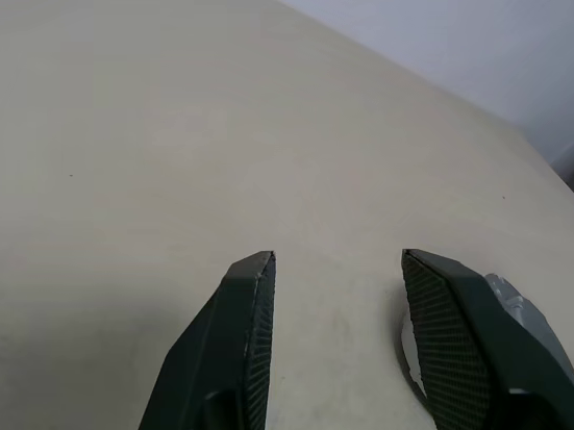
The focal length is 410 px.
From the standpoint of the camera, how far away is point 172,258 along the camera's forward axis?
0.610ft

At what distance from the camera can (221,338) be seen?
6.7 centimetres

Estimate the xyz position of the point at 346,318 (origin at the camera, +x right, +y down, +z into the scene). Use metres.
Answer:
(0.031, 0.055, 0.214)

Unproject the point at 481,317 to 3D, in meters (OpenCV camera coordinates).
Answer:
(0.032, 0.017, 0.066)

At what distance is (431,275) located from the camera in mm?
83

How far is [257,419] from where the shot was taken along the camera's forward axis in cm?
7.0

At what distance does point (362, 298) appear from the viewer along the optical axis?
0.23 metres

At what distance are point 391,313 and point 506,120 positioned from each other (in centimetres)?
80.5

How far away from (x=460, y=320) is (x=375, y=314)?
165mm

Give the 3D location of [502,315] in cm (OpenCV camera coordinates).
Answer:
(3.6, 1.7, 6.7)

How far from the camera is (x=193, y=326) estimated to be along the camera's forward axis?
7.0 centimetres

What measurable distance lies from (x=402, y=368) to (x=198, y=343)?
169 mm

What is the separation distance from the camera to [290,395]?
0.549 feet

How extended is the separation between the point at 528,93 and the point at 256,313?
3.189ft

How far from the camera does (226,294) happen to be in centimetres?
7.6

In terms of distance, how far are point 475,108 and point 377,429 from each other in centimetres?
81.2

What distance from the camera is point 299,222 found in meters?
0.25

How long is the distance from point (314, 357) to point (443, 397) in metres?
0.12
